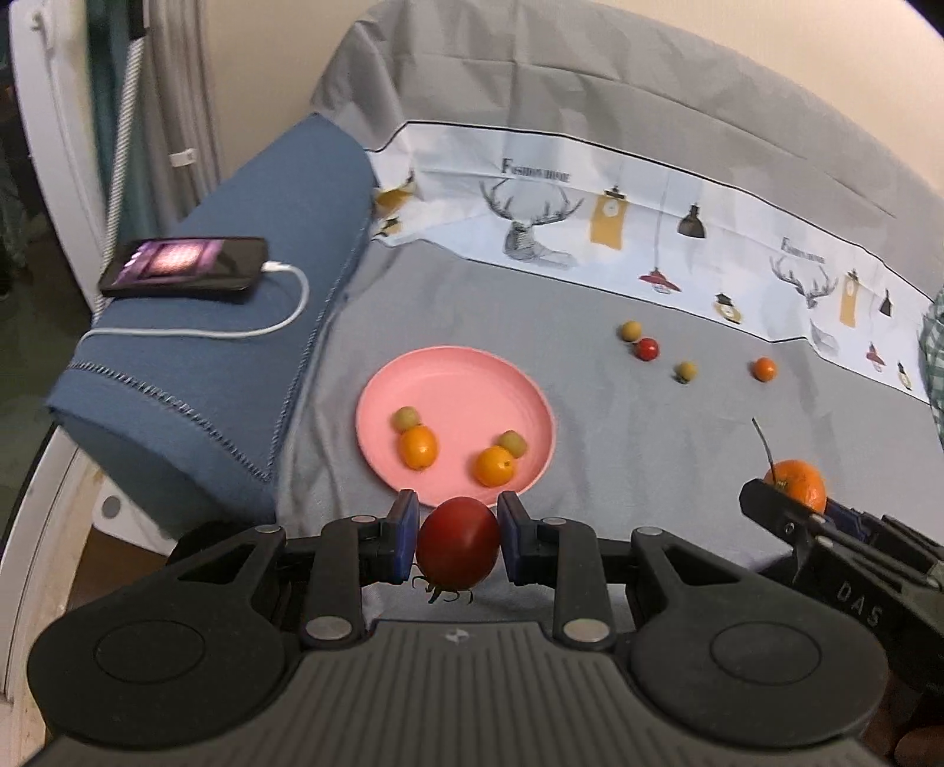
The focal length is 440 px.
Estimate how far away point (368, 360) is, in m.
0.481
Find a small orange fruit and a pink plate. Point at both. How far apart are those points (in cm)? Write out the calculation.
Small orange fruit: pixel (418, 446), depth ~ 40.4 cm
Pink plate: pixel (470, 395), depth ~ 47.8 cm
Difference across the image ~ 6.9 cm
Depth difference = 47.8 - 40.4 = 7.4 cm
Straight-line distance = sqrt(difference across the image**2 + depth difference**2) = sqrt(6.9**2 + 7.4**2) = 10.1 cm
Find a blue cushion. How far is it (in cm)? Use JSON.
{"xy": [184, 422], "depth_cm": 26.3}
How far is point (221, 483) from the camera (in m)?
0.284
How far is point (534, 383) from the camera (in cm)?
47.6
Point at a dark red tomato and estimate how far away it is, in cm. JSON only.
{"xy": [457, 544], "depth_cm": 12.6}
